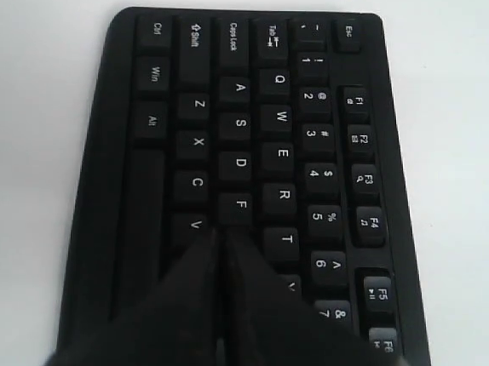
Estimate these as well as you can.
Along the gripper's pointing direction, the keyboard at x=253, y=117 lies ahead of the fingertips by 9 cm.
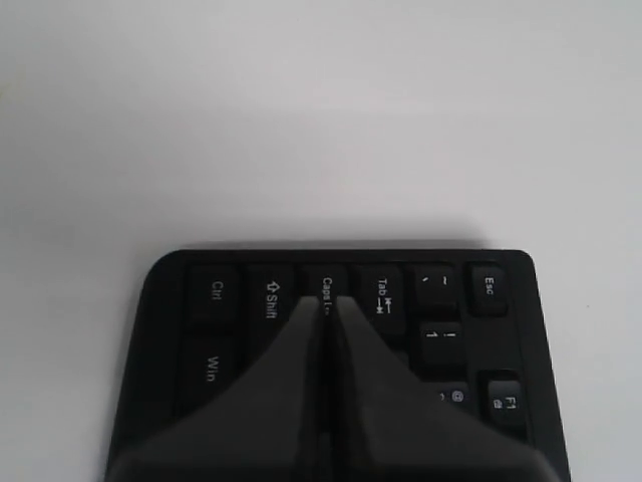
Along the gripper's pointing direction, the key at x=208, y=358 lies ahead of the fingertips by 3 cm.
